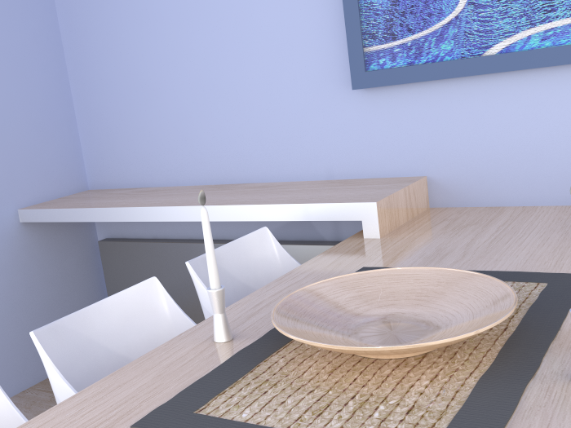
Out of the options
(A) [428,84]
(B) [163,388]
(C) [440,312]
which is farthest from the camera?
(A) [428,84]

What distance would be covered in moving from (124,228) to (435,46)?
1.85m

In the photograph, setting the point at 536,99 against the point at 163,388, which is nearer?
the point at 163,388

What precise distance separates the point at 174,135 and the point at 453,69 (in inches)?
53.6

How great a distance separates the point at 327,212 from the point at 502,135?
0.68m

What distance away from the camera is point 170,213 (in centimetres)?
284

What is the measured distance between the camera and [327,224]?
303cm

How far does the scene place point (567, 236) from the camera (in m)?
2.14

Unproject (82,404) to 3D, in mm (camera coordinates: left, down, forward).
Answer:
(392, 369, 1377)

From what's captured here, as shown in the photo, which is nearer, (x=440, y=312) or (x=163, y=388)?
(x=163, y=388)

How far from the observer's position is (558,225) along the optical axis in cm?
227

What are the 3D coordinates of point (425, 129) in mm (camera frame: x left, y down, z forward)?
(-517, -314, 2716)

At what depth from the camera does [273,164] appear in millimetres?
3094

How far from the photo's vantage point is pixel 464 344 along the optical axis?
1443mm

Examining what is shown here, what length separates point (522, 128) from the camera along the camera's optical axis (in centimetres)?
254

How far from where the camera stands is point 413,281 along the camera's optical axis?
5.54 feet

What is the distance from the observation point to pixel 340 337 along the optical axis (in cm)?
150

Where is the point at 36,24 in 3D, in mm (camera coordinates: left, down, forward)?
(1201, -913, 3437)

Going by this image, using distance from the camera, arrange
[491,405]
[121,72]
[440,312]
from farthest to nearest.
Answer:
[121,72] → [440,312] → [491,405]

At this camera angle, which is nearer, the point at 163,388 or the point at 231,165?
the point at 163,388

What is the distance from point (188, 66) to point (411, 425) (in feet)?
7.77

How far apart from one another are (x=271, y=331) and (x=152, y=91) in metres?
1.99

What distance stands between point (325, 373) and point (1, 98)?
2479mm
